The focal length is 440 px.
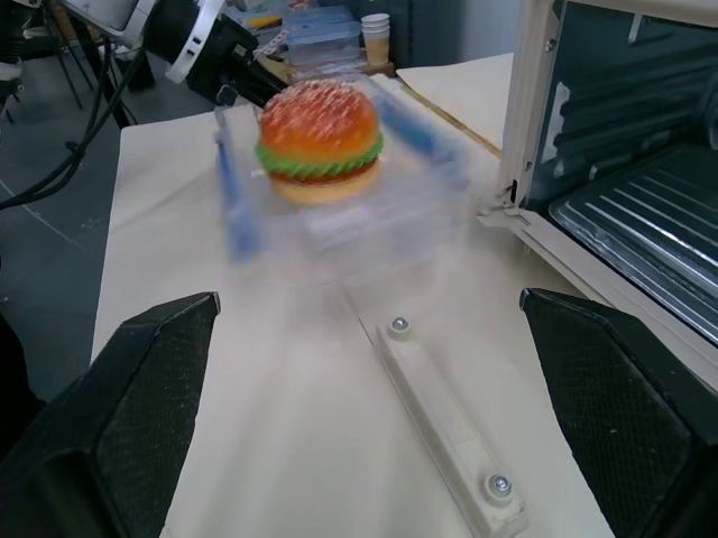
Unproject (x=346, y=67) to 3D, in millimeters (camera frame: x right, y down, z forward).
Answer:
(-13, -483, 1065)

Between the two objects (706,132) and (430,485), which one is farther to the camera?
(706,132)

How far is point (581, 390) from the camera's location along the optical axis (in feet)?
0.259

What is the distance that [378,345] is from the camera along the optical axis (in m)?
0.281

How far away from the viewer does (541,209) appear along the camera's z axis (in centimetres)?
33.2

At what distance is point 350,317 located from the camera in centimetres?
30.1

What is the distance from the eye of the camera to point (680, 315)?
0.236 m

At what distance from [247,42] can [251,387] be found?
0.252 m

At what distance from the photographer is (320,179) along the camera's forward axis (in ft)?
0.984

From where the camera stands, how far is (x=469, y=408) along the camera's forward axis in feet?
0.784

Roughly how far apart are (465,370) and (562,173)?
0.550 feet

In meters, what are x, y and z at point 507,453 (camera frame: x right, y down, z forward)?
(0.078, 0.093, 0.218)

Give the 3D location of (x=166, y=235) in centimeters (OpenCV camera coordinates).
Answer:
(-16.7, -2.8, 39.8)

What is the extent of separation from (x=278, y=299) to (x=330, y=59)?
89.3cm

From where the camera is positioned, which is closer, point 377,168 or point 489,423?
point 489,423

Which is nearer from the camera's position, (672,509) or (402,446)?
(672,509)

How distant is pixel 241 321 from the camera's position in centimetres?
31.0

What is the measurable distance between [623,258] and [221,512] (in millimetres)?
270

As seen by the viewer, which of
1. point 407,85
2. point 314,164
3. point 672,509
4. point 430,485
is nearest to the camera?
point 672,509

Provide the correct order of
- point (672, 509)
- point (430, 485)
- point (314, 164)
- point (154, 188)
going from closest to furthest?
point (672, 509) → point (430, 485) → point (314, 164) → point (154, 188)

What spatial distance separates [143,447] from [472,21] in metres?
1.219

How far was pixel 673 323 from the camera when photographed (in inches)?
8.90

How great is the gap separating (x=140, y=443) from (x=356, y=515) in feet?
0.561
